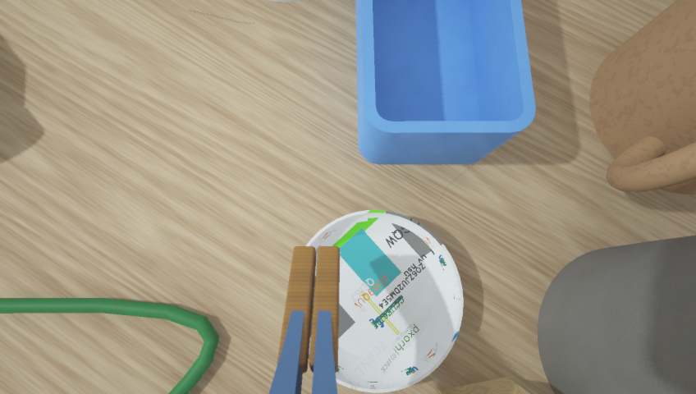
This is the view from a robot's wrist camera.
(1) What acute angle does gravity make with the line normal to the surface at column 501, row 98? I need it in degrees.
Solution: Around 90°
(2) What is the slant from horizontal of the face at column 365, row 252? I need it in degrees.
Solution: Around 0°
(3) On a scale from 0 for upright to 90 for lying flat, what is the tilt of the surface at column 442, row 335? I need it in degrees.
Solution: Around 37°
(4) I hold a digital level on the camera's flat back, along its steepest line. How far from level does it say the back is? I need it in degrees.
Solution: Around 11°
